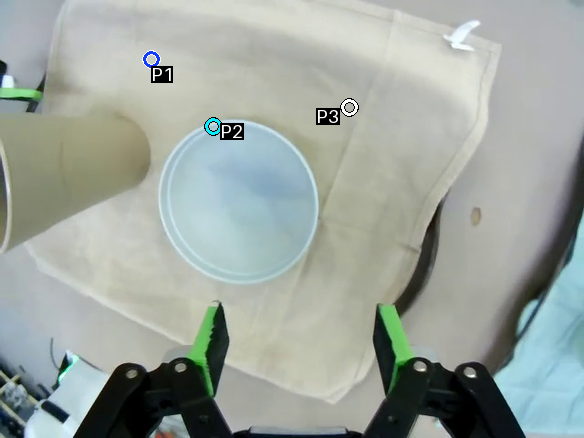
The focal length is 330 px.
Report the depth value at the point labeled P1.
248 mm.
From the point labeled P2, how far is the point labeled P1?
111 mm.
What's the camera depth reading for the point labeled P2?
216 mm.
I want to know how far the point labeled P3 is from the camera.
235 mm.
